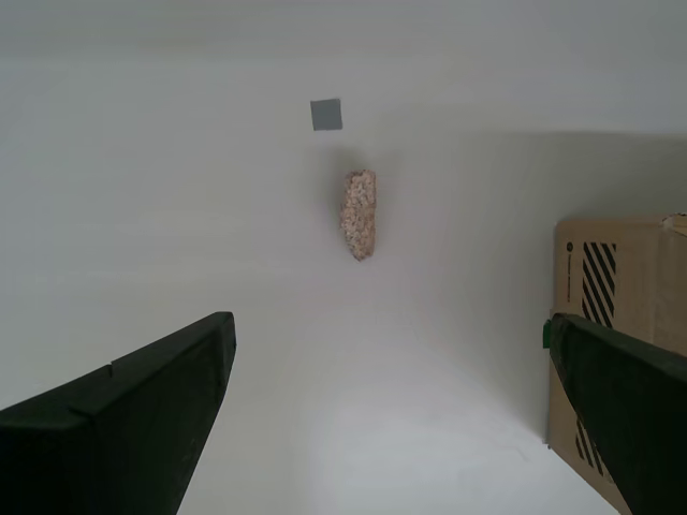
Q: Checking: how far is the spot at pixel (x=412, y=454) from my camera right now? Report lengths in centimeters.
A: Its depth is about 35.9 centimeters.
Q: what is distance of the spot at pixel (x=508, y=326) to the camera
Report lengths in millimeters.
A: I'd estimate 357 millimeters.
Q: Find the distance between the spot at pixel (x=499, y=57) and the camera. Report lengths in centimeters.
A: 33.0 centimeters from the camera.
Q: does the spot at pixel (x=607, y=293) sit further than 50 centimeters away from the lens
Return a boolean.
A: False
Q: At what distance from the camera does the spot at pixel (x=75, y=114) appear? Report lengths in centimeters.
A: The depth is 30.6 centimeters.
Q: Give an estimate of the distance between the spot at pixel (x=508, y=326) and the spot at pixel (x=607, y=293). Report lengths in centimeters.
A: Straight line: 8.7 centimeters.
